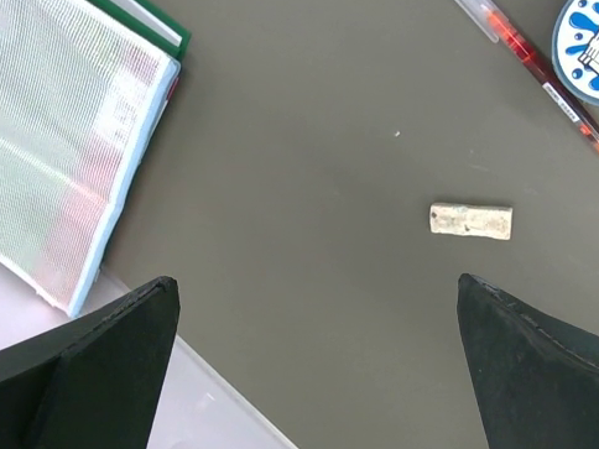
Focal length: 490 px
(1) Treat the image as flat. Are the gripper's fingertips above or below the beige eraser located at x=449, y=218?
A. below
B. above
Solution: A
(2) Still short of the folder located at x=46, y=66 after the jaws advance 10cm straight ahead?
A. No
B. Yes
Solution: B
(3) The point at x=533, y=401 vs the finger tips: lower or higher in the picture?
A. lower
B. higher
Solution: A
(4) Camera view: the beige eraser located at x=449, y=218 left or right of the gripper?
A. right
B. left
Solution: A
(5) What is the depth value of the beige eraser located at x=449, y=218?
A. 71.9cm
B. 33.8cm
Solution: B
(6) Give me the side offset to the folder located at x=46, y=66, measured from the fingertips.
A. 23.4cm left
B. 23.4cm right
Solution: A
